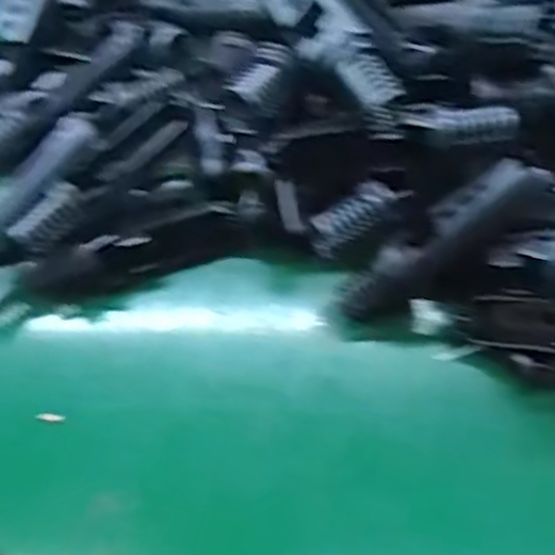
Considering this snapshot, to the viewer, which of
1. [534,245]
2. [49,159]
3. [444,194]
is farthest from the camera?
[49,159]

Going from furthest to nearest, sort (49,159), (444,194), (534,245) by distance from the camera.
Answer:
1. (49,159)
2. (444,194)
3. (534,245)

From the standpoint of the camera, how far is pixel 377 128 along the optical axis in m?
0.361

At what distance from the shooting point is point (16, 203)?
409 millimetres

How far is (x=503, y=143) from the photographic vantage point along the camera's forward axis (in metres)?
0.352

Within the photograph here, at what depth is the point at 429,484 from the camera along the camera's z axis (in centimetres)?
37.8

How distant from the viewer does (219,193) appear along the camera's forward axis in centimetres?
44.7

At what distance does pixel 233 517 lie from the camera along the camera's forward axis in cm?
37.2

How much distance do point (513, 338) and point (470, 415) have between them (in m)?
0.048

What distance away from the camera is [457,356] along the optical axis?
0.385 metres

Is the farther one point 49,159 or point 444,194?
point 49,159

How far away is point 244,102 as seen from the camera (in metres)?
0.362

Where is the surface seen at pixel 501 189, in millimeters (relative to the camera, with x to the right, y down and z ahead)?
(109, -42, 353)

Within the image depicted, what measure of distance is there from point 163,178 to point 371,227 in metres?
0.131

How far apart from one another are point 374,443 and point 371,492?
2.7 centimetres

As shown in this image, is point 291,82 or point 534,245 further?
point 291,82

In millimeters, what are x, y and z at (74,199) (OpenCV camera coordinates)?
(-107, -39, 404)

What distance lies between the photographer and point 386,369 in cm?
38.6

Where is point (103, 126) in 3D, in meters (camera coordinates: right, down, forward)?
(-0.097, -0.084, 0.436)

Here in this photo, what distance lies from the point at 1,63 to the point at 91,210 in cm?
14.7

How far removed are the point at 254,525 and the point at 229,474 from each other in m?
0.030

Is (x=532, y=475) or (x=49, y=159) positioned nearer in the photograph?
(x=532, y=475)

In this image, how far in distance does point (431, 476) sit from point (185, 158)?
232mm
